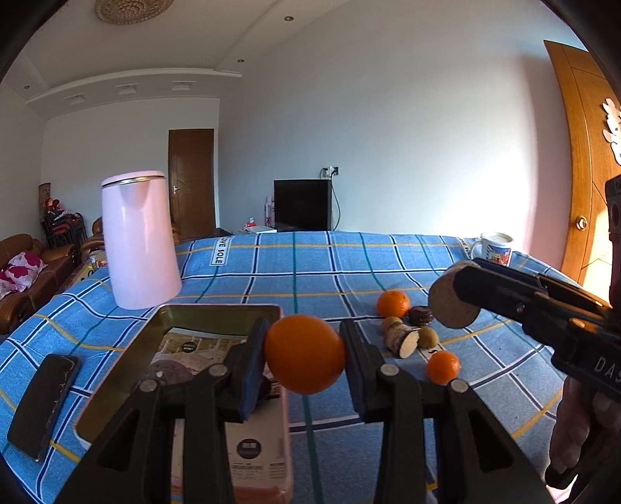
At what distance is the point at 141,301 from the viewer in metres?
0.312

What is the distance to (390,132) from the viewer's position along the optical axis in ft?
4.279

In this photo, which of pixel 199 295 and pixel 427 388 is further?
pixel 199 295

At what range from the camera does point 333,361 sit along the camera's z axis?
9.3 centimetres

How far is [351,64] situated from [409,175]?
1050 mm

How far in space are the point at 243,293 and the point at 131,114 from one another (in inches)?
175.65

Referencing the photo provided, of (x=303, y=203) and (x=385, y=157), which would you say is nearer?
(x=385, y=157)

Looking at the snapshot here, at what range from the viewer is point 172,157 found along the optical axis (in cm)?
341.2

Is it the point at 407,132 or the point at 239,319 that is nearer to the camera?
the point at 239,319

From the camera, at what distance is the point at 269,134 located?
242.4cm

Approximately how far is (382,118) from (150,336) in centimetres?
168.2

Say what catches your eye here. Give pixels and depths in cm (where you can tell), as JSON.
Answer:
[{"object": "dark round fruit", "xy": [171, 370], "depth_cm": 14.9}, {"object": "pink kettle", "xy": [138, 238], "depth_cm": 29.3}, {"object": "gold metal tin", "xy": [117, 382], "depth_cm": 13.5}, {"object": "black phone", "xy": [45, 403]}, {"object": "printed mug", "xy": [495, 248], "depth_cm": 41.8}]

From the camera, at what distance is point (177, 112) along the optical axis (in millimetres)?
3153

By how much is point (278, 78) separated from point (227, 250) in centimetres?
260.5

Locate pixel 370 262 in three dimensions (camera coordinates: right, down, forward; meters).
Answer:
(0.139, -0.006, 0.485)

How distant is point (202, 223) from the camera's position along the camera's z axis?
4175mm

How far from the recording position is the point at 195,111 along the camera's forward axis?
3.352 m

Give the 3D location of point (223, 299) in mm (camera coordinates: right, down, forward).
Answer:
(-127, 54, 356)
